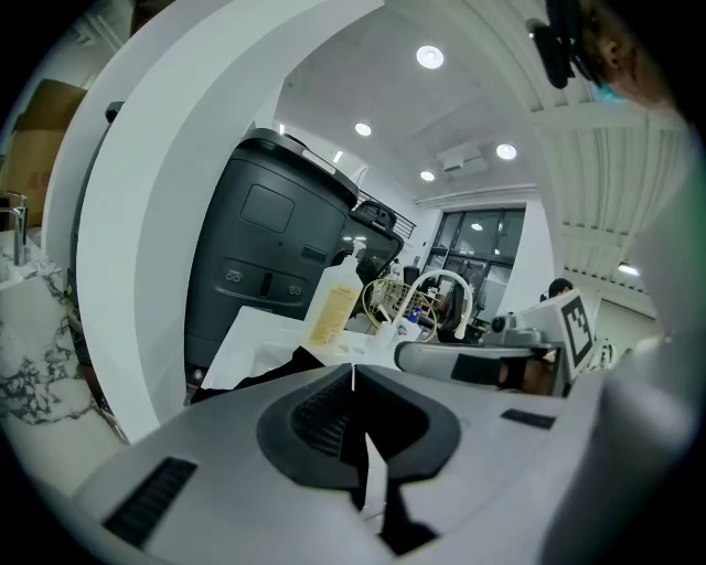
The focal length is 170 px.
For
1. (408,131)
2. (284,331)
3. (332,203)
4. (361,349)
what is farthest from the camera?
(408,131)

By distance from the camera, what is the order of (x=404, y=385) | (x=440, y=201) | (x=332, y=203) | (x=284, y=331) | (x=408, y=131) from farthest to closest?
1. (x=440, y=201)
2. (x=408, y=131)
3. (x=332, y=203)
4. (x=284, y=331)
5. (x=404, y=385)

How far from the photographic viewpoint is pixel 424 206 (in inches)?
248.26

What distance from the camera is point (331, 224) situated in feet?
2.146

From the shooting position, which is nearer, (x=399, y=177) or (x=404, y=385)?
(x=404, y=385)

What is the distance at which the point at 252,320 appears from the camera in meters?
0.396

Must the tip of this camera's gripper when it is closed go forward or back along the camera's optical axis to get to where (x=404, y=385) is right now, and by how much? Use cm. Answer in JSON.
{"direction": "back", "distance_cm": 3.4}

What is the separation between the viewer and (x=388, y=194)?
587.4cm

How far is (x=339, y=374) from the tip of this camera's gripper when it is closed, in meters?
0.023

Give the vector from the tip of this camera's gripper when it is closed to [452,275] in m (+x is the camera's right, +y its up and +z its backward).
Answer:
(0.303, 0.075, -0.363)

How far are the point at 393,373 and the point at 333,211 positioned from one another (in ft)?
2.139

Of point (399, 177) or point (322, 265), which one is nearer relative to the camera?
point (322, 265)

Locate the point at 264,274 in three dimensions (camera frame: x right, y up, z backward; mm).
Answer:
(-312, 29, -544)

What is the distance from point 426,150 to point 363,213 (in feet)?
17.282

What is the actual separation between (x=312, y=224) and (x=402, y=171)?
6.421m

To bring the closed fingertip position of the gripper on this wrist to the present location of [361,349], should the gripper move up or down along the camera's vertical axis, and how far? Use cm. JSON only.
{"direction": "down", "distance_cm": 17.5}

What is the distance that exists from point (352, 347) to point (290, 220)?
0.484m

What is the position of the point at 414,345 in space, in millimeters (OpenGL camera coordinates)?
(45, -47, -114)

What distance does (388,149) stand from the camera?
457.0cm

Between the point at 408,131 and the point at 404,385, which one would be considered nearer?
the point at 404,385

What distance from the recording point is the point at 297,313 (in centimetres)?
67.3

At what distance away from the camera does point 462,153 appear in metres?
3.568

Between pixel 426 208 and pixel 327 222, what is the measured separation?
23.291 ft

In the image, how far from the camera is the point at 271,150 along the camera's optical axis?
410 millimetres

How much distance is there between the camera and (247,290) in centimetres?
52.5

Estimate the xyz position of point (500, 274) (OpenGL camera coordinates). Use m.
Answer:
(4.192, 0.232, -3.829)

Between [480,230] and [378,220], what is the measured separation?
561.0 centimetres
